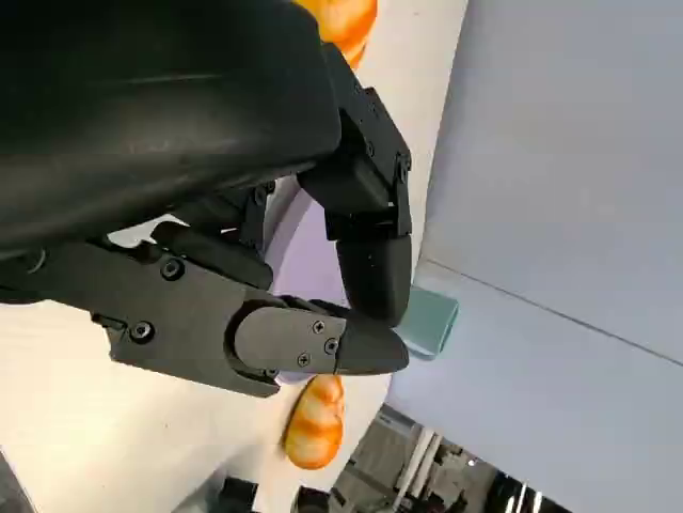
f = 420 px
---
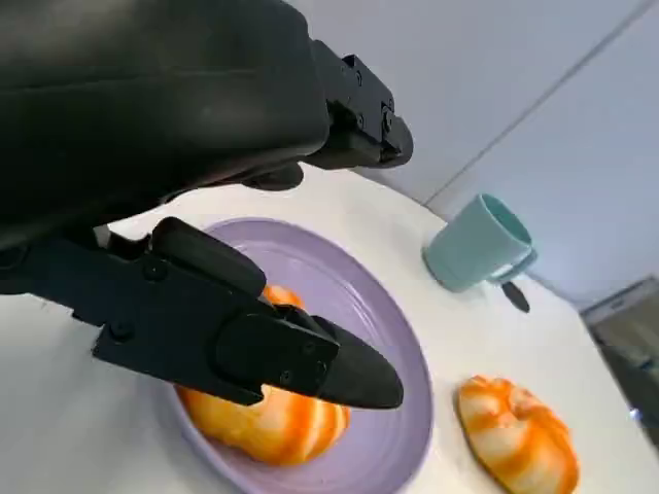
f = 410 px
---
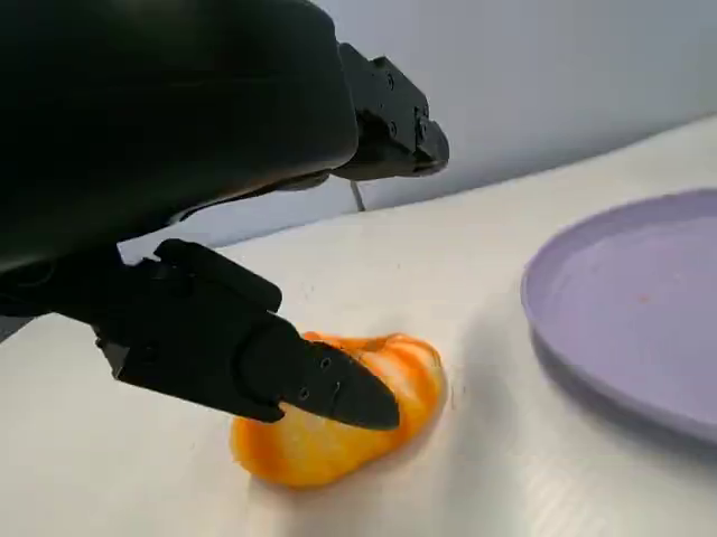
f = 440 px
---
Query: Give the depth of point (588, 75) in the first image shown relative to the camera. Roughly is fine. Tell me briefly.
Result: About 41 cm from the camera.
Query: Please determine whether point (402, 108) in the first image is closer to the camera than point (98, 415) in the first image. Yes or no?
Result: no
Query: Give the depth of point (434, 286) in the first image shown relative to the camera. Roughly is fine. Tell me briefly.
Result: Its depth is about 64 cm.
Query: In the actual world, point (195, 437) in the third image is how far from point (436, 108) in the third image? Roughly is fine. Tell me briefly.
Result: Somewhere around 35 cm.
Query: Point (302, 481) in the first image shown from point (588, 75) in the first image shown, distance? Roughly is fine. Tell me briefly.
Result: roughly 60 cm
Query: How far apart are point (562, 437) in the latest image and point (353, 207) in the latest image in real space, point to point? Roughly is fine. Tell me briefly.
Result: approx 38 cm
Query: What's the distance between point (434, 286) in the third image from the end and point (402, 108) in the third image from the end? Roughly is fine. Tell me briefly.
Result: The distance is about 31 cm.
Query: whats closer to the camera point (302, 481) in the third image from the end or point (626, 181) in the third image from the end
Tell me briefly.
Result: Point (626, 181) in the third image from the end, it seems.
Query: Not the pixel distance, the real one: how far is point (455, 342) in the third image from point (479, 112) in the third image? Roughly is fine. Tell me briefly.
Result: 26 cm
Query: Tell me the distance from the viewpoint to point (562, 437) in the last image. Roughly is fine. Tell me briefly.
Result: 18 cm.
